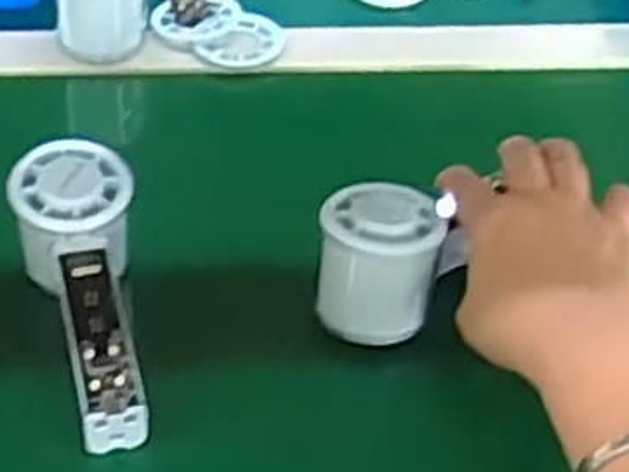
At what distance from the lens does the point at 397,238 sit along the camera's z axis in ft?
1.605

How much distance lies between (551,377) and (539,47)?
0.375 metres

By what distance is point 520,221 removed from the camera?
47.5cm

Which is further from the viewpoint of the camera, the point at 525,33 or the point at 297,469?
the point at 525,33

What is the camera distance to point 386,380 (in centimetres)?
53.9

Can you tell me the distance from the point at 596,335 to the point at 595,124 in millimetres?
442

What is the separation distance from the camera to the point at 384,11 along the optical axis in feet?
2.430

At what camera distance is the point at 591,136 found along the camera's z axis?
84.8cm

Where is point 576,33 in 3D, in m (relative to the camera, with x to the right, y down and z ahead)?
(0.173, -0.134, 0.749)

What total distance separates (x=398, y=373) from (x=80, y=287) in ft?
0.545

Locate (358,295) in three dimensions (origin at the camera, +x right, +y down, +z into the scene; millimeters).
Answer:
(21, 29, 509)

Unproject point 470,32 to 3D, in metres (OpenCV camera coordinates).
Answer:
(0.102, -0.135, 0.737)

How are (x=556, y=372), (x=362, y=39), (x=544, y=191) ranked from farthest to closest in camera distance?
1. (x=362, y=39)
2. (x=544, y=191)
3. (x=556, y=372)

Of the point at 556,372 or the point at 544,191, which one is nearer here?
the point at 556,372

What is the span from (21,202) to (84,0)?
7.65 inches

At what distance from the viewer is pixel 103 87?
692 mm

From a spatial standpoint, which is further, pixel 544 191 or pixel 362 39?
pixel 362 39

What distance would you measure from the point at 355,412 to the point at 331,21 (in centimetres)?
30.3

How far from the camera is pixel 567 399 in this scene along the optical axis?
413 mm

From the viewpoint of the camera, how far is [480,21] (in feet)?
2.434

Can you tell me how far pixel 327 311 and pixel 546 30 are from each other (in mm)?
321

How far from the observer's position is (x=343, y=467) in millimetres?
545

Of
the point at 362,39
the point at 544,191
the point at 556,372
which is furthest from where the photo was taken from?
the point at 362,39
